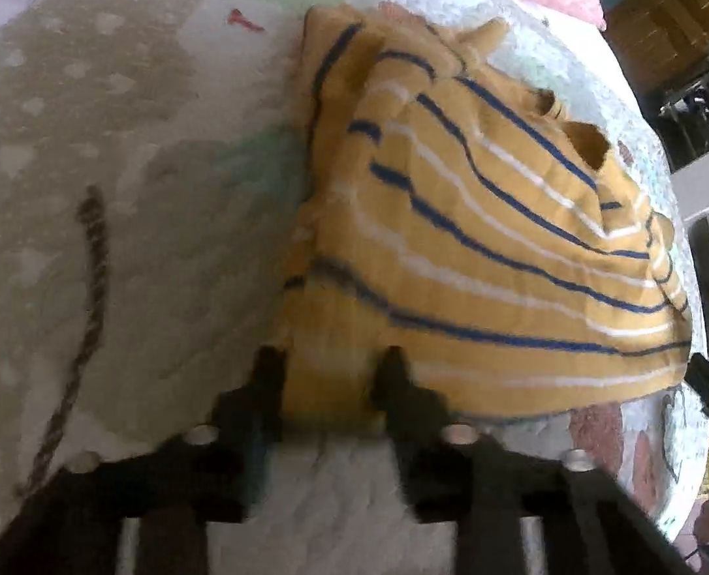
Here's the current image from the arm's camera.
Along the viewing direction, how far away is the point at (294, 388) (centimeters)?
Approximately 11 cm.

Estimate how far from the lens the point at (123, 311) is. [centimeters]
Approximately 12 cm.

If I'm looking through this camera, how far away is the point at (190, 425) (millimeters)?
Approximately 124 mm.

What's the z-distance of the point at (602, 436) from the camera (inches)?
Approximately 9 in.

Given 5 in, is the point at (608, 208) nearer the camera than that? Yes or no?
No.

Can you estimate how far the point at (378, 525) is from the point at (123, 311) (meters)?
Approximately 0.13 m.

